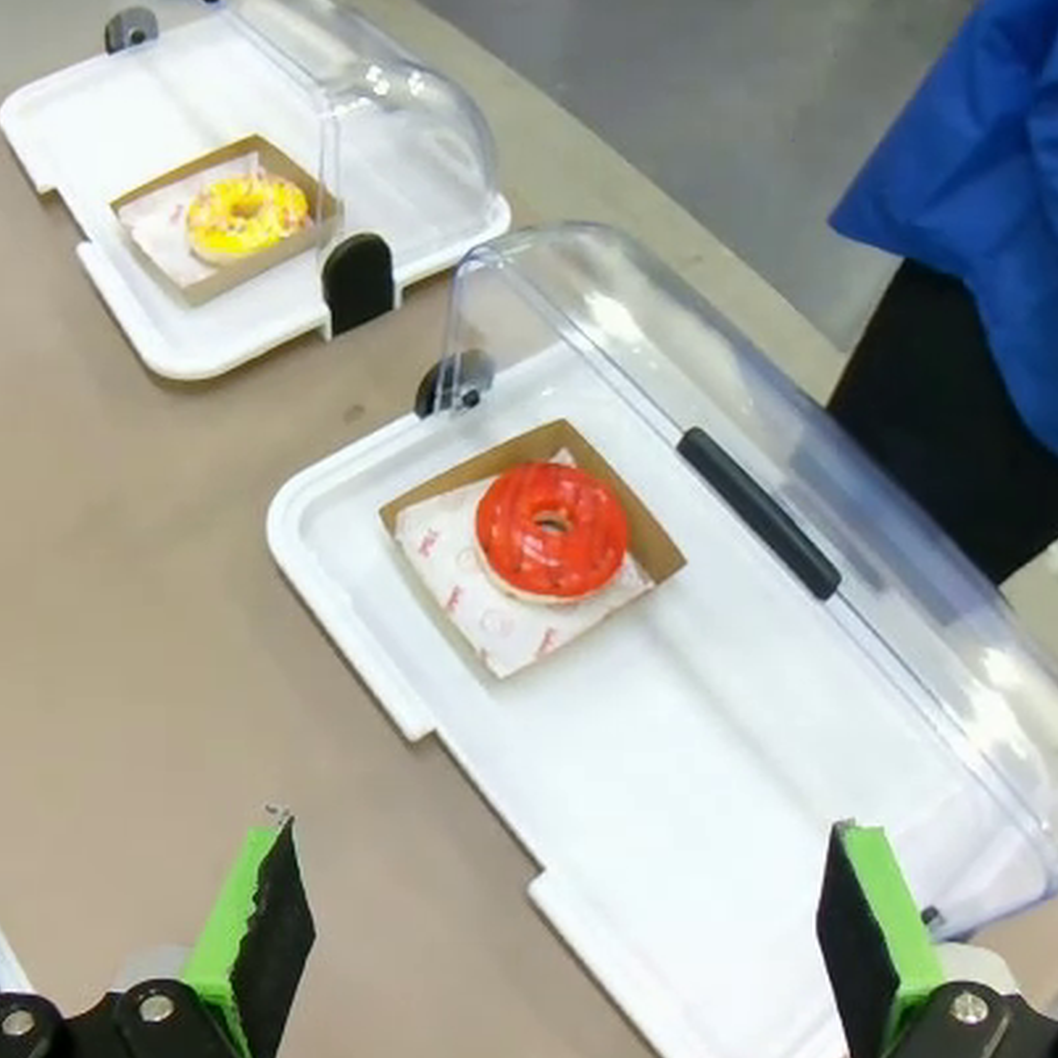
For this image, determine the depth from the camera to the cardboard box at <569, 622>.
It's about 0.565 m away.
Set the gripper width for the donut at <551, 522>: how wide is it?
Something like 0.090 m.
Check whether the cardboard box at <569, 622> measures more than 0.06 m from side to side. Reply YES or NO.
YES.
